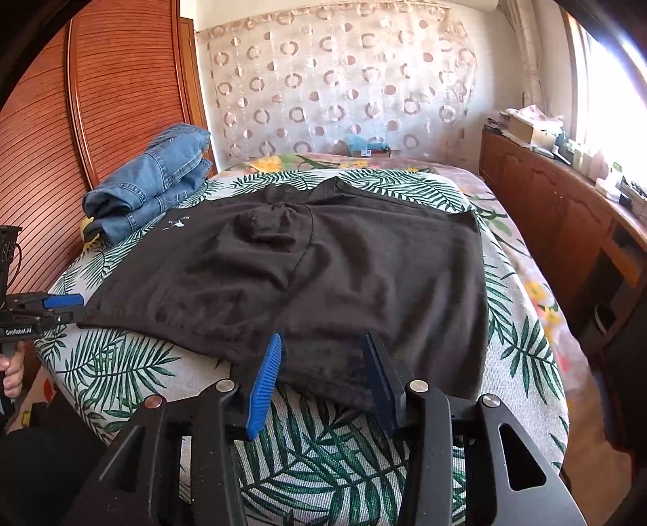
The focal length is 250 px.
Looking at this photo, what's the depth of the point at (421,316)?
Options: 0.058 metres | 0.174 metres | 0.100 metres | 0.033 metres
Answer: 0.174 metres
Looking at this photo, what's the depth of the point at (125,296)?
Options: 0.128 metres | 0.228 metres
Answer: 0.228 metres
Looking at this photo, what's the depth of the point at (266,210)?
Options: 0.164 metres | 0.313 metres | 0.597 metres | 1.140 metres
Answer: 0.313 metres
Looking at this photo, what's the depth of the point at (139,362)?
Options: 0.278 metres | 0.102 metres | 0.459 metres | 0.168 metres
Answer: 0.168 metres
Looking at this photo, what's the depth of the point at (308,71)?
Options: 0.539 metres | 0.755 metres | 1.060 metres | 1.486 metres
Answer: 1.486 metres
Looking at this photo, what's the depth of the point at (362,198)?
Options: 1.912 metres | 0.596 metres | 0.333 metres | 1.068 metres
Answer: 0.333 metres
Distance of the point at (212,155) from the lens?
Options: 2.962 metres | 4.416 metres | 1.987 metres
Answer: 1.987 metres
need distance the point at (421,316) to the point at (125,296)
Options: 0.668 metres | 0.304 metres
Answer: 0.304 metres
